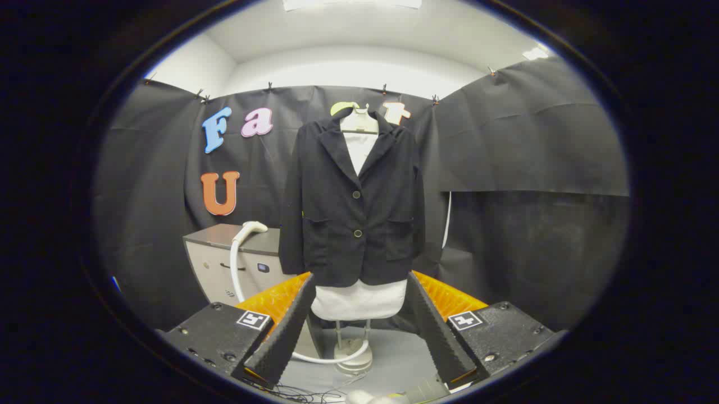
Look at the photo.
Operator: what is distance of point (276, 258) to the camera
Use a full sentence.
Robot: The camera is separated from point (276, 258) by 49.8 cm.
Operator: what depth is the white dress form at (359, 300) at
Use a full sentence.
Robot: In this image, the depth of the white dress form at (359, 300) is roughly 51.0 cm.
Operator: How far is the black blazer at (354, 202) from me, looking through this camera? Use a full sentence.
Robot: From the lens, the black blazer at (354, 202) is about 52.4 cm away.
